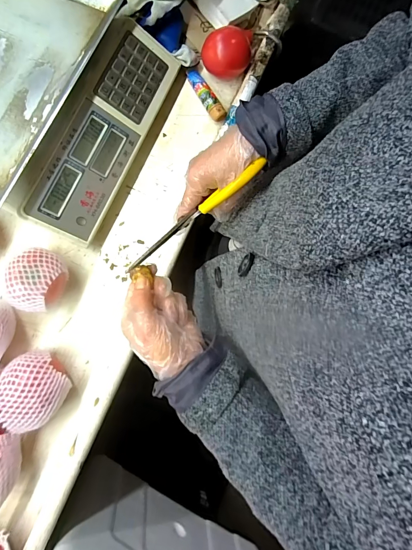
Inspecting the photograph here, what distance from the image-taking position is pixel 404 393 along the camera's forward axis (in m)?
0.157

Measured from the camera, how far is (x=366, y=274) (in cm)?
18.1

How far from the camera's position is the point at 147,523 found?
63.9cm

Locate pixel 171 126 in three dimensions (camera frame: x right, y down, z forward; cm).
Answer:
(-6.1, -26.2, 48.9)

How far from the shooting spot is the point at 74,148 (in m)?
0.396

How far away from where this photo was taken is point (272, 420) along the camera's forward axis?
345 millimetres

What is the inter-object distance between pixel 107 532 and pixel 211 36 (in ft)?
2.562

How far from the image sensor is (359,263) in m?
0.185

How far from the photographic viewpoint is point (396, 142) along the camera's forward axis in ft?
0.547

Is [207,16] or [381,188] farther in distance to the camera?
[207,16]

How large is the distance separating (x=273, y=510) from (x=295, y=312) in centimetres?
19.9

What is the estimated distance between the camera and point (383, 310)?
170mm

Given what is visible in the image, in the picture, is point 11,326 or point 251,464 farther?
point 11,326

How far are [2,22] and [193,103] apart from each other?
31.3 centimetres

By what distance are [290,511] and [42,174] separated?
1.421 ft

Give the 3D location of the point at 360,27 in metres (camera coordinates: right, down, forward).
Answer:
(0.302, -0.495, 0.566)

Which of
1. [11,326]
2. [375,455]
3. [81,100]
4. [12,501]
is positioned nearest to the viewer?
[375,455]

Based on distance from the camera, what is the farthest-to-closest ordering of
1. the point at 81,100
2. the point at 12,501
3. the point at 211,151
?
the point at 12,501 → the point at 81,100 → the point at 211,151

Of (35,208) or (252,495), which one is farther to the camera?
(35,208)

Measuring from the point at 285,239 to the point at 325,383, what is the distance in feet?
0.324

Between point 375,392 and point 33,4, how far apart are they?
568 millimetres

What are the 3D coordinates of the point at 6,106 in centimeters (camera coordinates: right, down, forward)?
(-27.2, -23.0, 34.9)

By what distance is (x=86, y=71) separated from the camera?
36.3 centimetres
